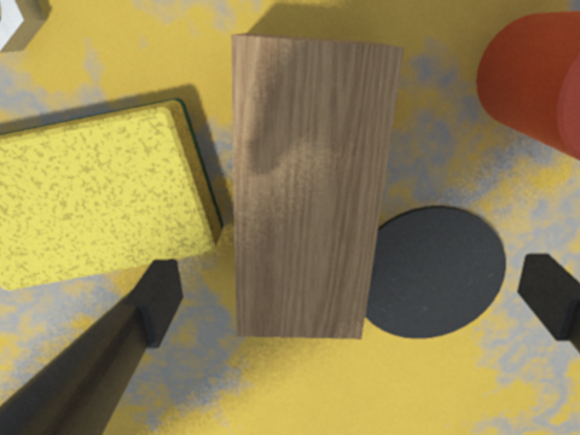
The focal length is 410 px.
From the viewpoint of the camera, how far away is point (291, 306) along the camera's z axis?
19.2cm

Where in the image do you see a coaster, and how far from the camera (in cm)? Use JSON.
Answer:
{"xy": [434, 272], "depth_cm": 23.4}

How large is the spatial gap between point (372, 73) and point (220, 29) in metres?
0.079

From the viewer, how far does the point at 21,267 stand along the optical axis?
20.9 centimetres

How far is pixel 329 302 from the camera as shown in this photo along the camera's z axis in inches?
7.52

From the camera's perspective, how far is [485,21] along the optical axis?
7.17 inches

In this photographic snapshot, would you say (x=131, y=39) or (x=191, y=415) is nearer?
(x=131, y=39)

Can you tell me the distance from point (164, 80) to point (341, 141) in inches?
3.70

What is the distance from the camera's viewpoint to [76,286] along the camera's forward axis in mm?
247

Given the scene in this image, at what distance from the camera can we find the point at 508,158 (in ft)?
0.685

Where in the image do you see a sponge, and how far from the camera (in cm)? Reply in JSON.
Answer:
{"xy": [83, 195], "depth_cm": 19.2}

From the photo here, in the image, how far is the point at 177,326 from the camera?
0.258 metres

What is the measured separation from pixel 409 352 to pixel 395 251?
0.080 meters

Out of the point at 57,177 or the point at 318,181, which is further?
the point at 57,177

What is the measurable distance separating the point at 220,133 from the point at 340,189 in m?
0.074

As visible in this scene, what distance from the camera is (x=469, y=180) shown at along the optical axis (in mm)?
214

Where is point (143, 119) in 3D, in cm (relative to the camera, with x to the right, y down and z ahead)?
(-6.1, -4.1, 17.7)

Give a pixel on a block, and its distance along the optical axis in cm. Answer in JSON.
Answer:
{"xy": [308, 180], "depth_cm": 16.6}

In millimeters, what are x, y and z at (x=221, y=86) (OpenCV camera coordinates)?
(-32, -62, 197)
